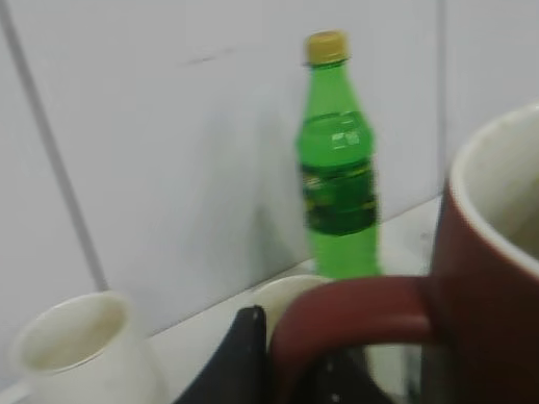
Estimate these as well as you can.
In relation to the bottle, is the white mug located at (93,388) right or left in the image? Answer: left
Which side of the image would the label move toward on its way to the white mug, the left or the right? Answer: left
what's the camera-frame offset from the white mug located at (93,388) to the cup located at (509,301) (left/right, up/down, forward/back)? Measure in cm. Roughly is fine. Count right and down and forward as positive. Answer: (14, -10, -27)
Camera-relative depth: does the bottle move closer or farther to get to the cup? Answer: closer
